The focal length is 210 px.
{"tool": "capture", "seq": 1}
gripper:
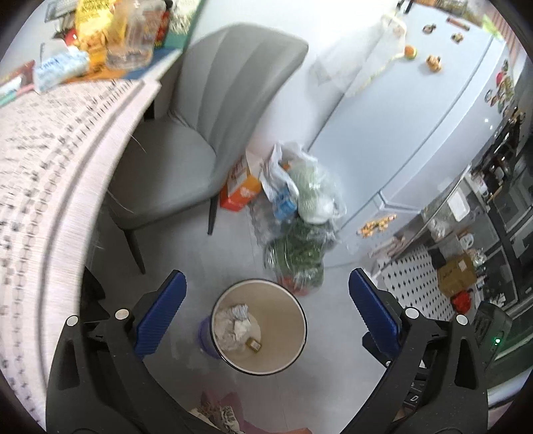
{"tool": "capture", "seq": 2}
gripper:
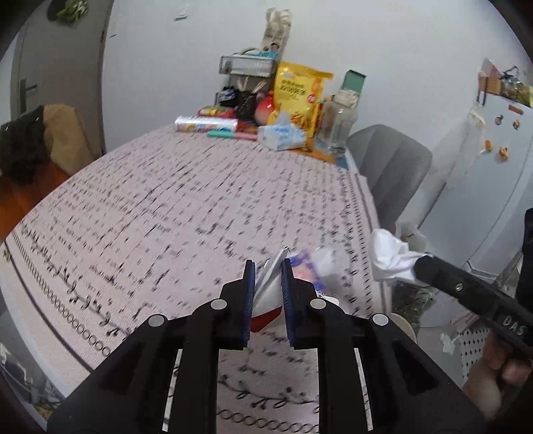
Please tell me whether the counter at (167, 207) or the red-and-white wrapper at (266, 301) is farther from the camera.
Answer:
I'd go with the counter.
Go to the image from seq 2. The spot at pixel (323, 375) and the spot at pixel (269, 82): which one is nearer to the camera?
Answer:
The spot at pixel (323, 375) is nearer.
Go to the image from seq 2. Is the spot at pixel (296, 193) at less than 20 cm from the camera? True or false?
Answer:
false
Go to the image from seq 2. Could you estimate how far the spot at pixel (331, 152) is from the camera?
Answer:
I'd estimate 63.9 cm.
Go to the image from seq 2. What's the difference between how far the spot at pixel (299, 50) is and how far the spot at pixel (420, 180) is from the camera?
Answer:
The spot at pixel (299, 50) sits 15.6 cm further back.
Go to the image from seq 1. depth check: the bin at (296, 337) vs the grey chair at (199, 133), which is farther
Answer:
The grey chair lies farther out.
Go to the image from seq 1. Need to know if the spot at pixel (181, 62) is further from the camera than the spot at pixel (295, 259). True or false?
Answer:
false
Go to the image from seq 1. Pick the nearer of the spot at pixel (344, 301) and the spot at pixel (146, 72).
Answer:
Going with the spot at pixel (146, 72).
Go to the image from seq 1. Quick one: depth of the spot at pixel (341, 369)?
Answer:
Roughly 81.1 cm.
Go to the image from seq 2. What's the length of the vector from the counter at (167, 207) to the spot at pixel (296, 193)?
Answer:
Just about 25.0 cm.
